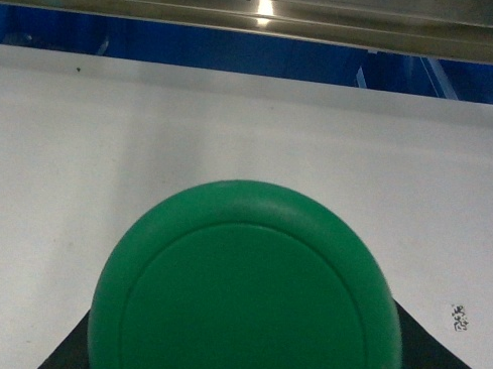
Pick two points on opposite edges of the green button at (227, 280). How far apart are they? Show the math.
Real span ≈ 4.7 cm
Endpoints: (99, 280), (385, 280)
Apparent span = 385 - 99 = 286 px
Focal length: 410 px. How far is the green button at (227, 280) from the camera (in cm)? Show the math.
Distance from the camera = focal length × real span / apparent span = 410 × 4.7 / 286 = 6.7 cm
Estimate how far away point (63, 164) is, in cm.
35.2
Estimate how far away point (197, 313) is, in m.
0.062
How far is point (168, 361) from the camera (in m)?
0.062
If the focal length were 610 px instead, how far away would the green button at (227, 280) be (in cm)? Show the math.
Distance from the camera = focal length × real span / apparent span = 610 × 4.7 / 286 = 10.0 cm
